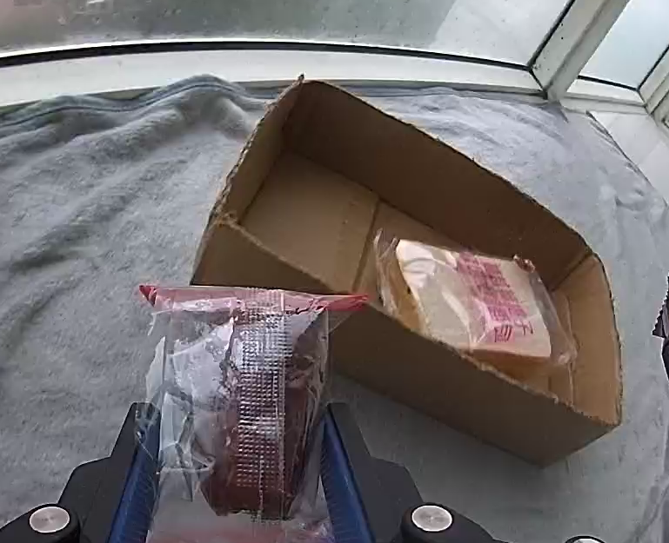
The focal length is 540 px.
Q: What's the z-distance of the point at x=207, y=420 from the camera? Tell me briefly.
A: Somewhere near 100 millimetres.
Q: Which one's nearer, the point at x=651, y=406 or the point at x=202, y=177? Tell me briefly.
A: The point at x=202, y=177 sits closer.
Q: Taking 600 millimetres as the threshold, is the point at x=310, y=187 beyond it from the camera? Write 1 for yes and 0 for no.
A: 0
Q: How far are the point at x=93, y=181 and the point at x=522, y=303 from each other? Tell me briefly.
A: That's roughly 266 millimetres.
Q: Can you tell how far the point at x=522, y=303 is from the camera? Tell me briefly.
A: About 309 millimetres.
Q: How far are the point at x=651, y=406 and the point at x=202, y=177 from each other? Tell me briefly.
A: 409 millimetres
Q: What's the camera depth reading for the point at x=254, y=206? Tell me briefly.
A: 326 millimetres, roughly.
